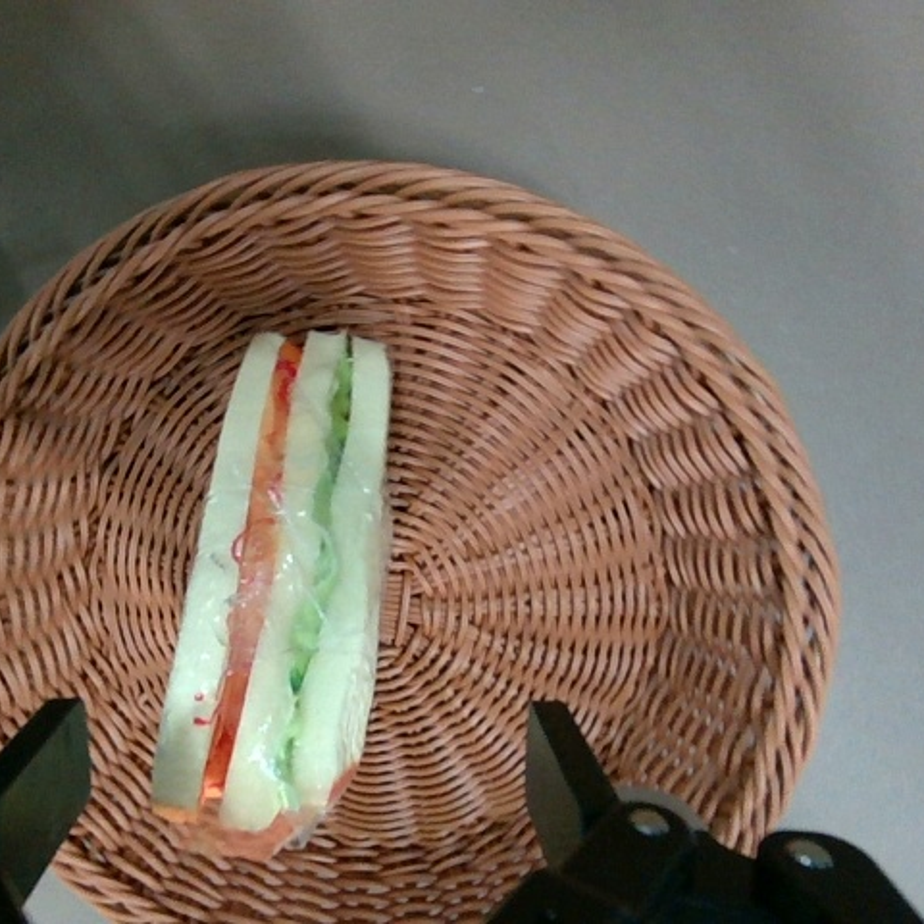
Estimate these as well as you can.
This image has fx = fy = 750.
**If this photo were flipped top-to-bottom, on which side of centre would the sandwich be: right or left?**
left

**A crop window starts centred on the image; to move it farther from the sandwich, should it slide right or left?**
right

